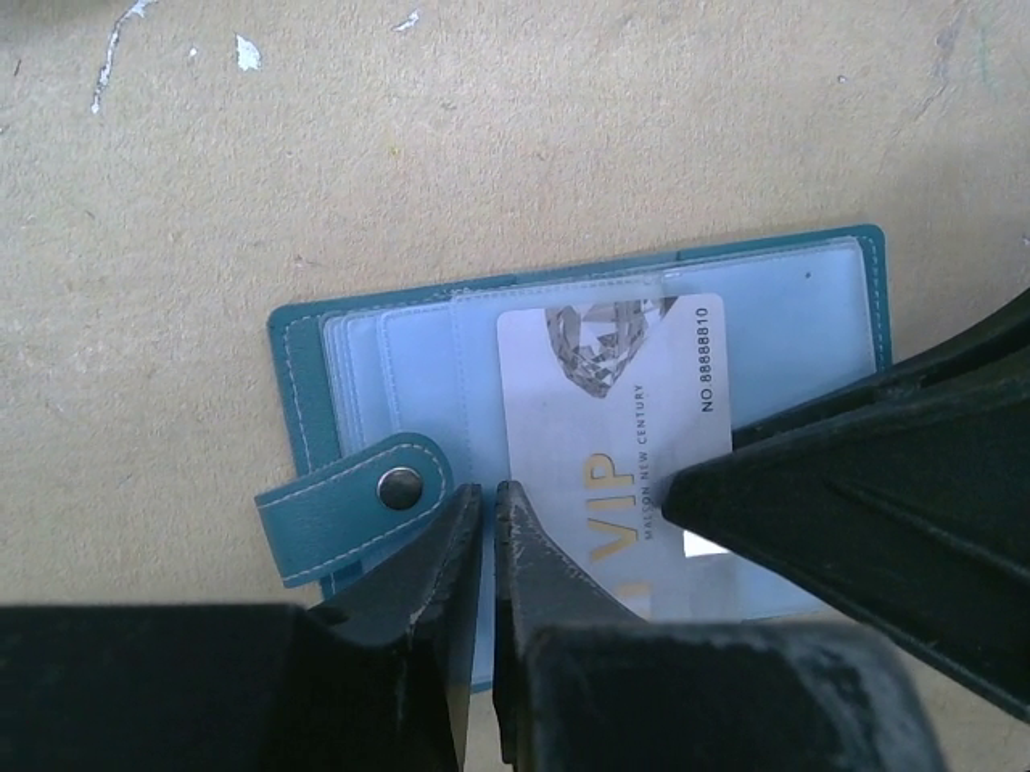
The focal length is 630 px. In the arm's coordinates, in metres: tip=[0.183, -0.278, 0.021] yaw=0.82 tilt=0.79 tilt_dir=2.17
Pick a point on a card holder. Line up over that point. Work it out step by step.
Card holder: pixel (403, 346)
Where the gripper would land: (481, 487)
Gap right in the image ≈ -0.019 m
Gap up in the image ≈ 0.036 m
Image right, in the arm's axes = (cos(yaw), sin(yaw)) = (cos(0.82), sin(0.82)) = (0.682, 0.731)
Image up, in the arm's axes = (-sin(yaw), cos(yaw)) = (-0.731, 0.682)
Move = gap right × image right + gap up × image up = -0.019 × (0.682, 0.731) + 0.036 × (-0.731, 0.682) = (-0.039, 0.011) m
Goal = tip + move = (0.183, -0.278) + (-0.039, 0.011) = (0.144, -0.267) m
Length of the move = √((-0.039)² + 0.011²) = 0.041 m
Lined up already (within 0.02 m)? 0.041 ≥ 0.02, so no
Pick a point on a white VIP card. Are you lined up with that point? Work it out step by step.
White VIP card: pixel (612, 386)
Where the gripper would land: (481, 487)
Gap right in the image ≈ 0.031 m
Gap up in the image ≈ 0.026 m
Image right, in the arm's axes = (cos(yaw), sin(yaw)) = (cos(0.82), sin(0.82)) = (0.682, 0.731)
Image up, in the arm's axes = (-sin(yaw), cos(yaw)) = (-0.731, 0.682)
Move = gap right × image right + gap up × image up = 0.031 × (0.682, 0.731) + 0.026 × (-0.731, 0.682) = (0.002, 0.040) m
Goal = tip + move = (0.183, -0.278) + (0.002, 0.040) = (0.185, -0.238) m
Length of the move = √(0.002² + 0.040²) = 0.040 m
Lined up (within 0.02 m)? 0.040 ≥ 0.02, so no
